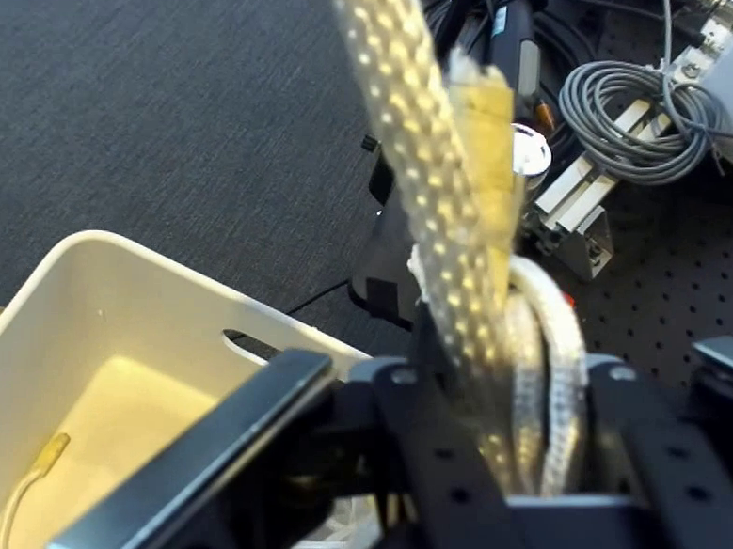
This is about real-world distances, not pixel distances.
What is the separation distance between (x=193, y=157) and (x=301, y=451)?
1.426 meters

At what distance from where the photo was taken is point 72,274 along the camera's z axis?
0.386 metres

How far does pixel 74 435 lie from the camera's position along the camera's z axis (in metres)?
0.470

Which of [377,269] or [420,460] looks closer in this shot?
[420,460]

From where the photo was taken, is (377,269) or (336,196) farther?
(336,196)

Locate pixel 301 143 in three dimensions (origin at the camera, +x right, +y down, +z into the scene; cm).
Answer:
(-14.8, -29.8, 156.3)

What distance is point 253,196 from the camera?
1.465 m

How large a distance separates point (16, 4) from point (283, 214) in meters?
0.787

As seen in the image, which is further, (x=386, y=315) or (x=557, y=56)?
(x=557, y=56)

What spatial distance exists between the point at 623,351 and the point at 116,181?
1.125m

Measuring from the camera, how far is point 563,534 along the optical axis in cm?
9.2

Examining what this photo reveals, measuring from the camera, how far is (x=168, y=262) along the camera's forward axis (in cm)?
37.2

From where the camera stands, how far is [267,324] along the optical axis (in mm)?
380

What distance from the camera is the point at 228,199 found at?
144.7cm

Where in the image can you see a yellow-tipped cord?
(4, 531)

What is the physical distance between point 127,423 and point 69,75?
1.234 metres

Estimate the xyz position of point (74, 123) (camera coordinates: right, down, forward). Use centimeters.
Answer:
(-61.3, -31.8, 143.2)

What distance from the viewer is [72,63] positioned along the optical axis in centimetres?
150.0
